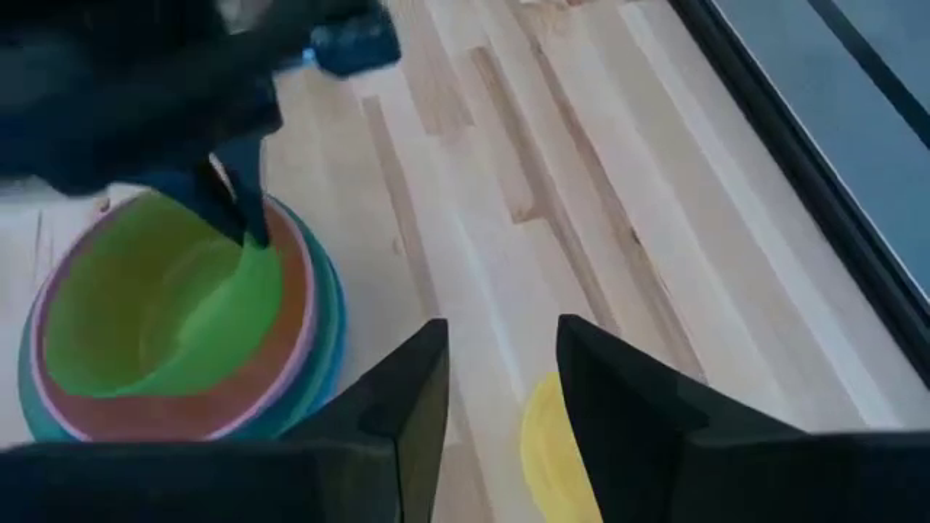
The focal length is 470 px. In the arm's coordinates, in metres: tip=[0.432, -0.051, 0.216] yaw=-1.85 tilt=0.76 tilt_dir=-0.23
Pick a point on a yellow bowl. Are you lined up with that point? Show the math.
Yellow bowl: pixel (550, 438)
Spot straight below the gripper: (495, 421)
Gap right in the image: about 0.036 m
Gap up in the image: about -0.010 m
Image right, in the arm's axes = (cos(yaw), sin(yaw)) = (cos(-1.85), sin(-1.85)) = (-0.276, -0.961)
Image up, in the arm's axes = (-sin(yaw), cos(yaw)) = (0.961, -0.276)
Move = gap right * image right + gap up * image up = 0.036 * (-0.276, -0.961) + (-0.010) * (0.961, -0.276) = (-0.020, -0.032) m
Target = tip + move = (0.432, -0.051) + (-0.020, -0.032) = (0.412, -0.083) m
Distance to move = sqrt((-0.020)^2 + (-0.032)^2) = 0.038 m
Lined up (within 0.02 m)? 0.038 >= 0.02, so no
